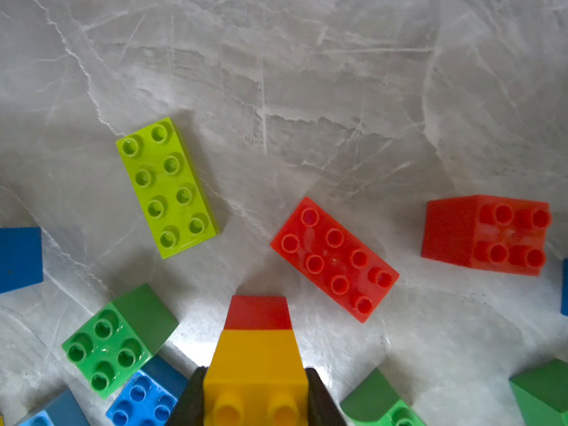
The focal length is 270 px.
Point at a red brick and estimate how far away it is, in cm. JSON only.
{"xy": [258, 313], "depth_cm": 13.6}
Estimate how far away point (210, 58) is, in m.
0.157
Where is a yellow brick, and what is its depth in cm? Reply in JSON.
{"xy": [256, 365], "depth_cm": 9.1}
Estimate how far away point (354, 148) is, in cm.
15.7
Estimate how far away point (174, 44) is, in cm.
15.7
